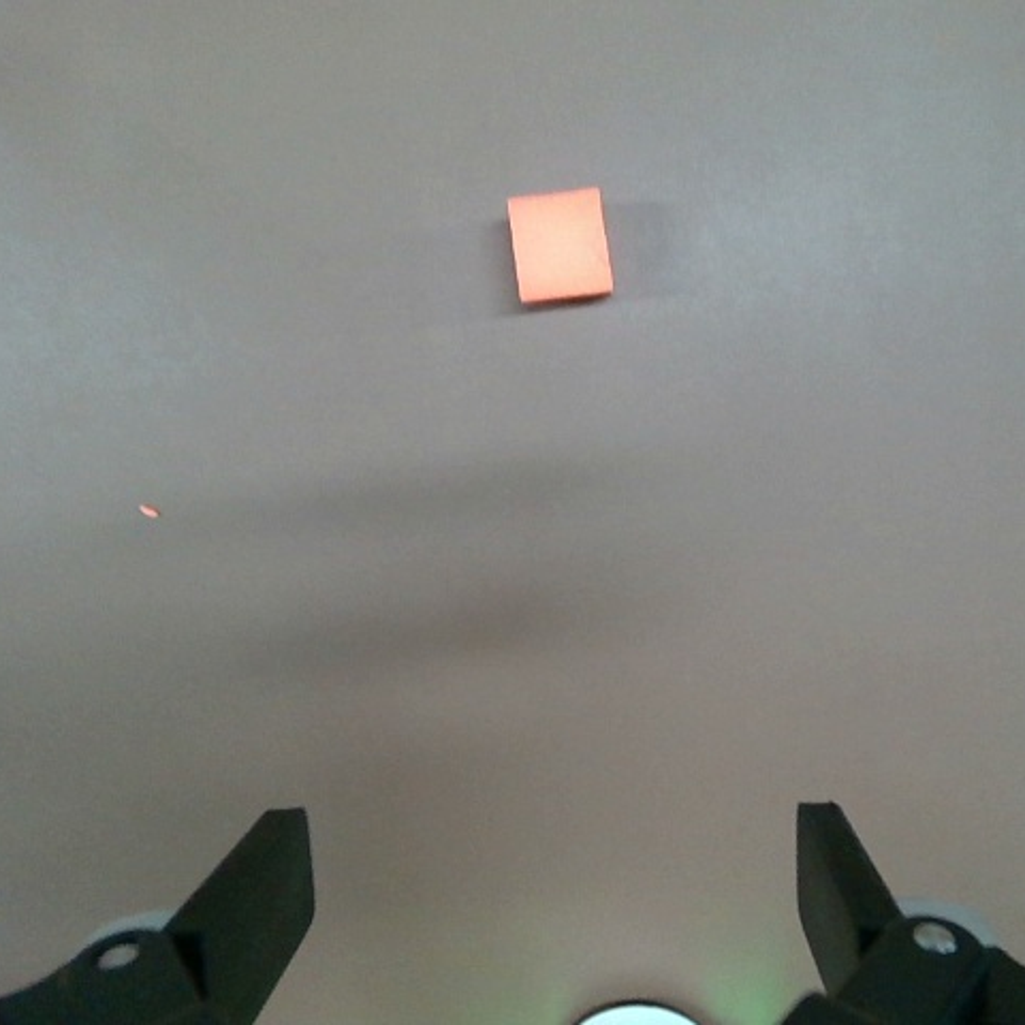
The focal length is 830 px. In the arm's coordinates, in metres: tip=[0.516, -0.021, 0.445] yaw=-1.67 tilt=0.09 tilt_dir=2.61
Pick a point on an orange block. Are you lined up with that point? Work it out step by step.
Orange block: at (558, 225)
Going straight down, the gripper lands at: (611, 477)
Gap right in the picture ≈ -0.031 m
Gap up in the picture ≈ 0.170 m
Picture right, in the arm's axes = (cos(yaw), sin(yaw)) = (cos(-1.67), sin(-1.67)) = (-0.099, -0.995)
Picture up, in the arm's axes = (-sin(yaw), cos(yaw)) = (0.995, -0.099)
Move = gap right × picture right + gap up × picture up = -0.031 × (-0.099, -0.995) + 0.170 × (0.995, -0.099) = (0.172, 0.014) m
Goal = tip + move = (0.516, -0.021) + (0.172, 0.014) = (0.688, -0.007) m
Length of the move = √(0.172² + 0.014²) = 0.173 m
Lined up (within 0.02 m)? 0.173 ≥ 0.02, so no
